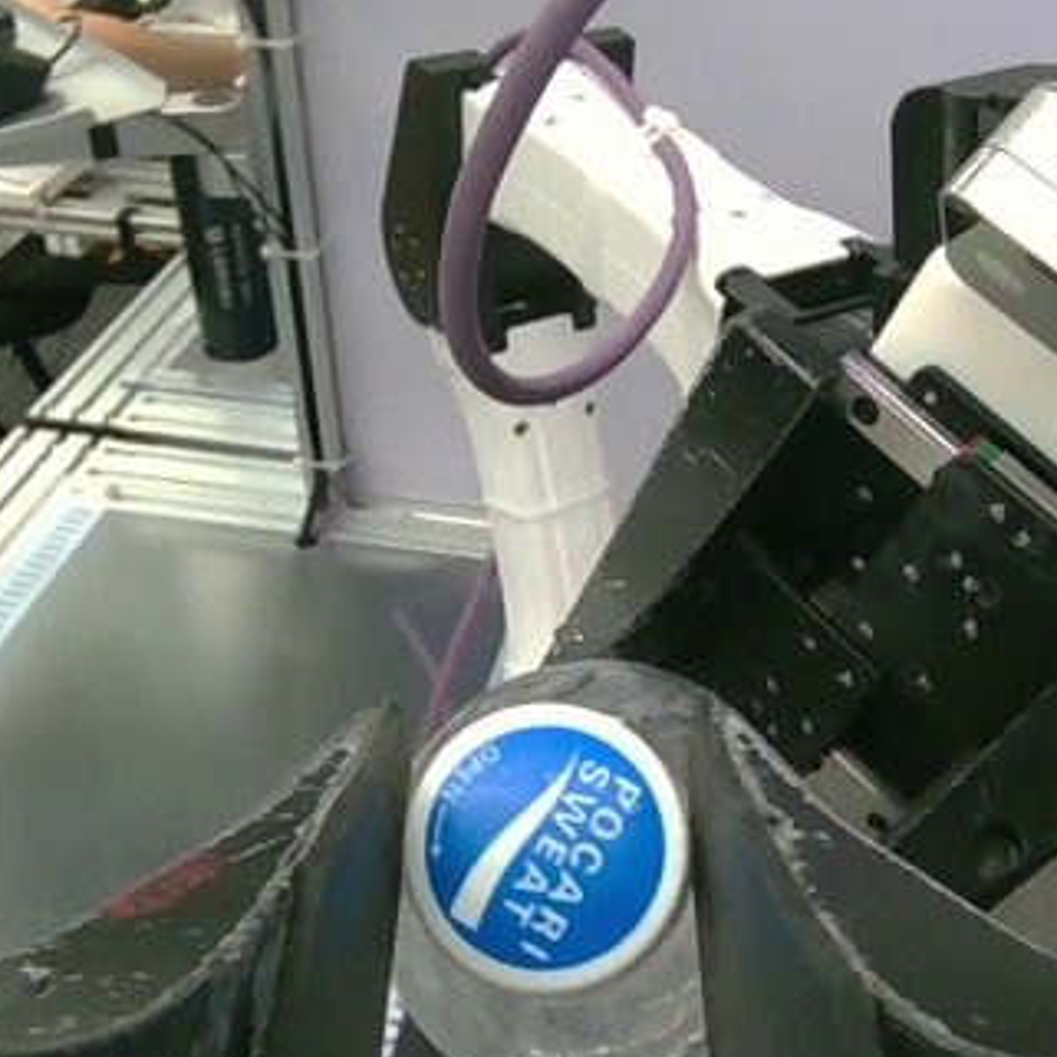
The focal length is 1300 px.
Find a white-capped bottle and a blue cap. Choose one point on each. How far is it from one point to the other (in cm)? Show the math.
White-capped bottle: pixel (551, 953), depth ~ 12.8 cm
Blue cap: pixel (551, 844), depth ~ 12.9 cm
Difference in the image plane ~ 1.1 cm
Depth difference = 12.9 - 12.8 = 0.1 cm
Straight-line distance = sqrt(difference in the image plane**2 + depth difference**2) = sqrt(1.1**2 + 0.1**2) = 1.1 cm
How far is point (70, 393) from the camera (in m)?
1.145
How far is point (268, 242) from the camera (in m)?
0.871
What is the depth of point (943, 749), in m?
0.251
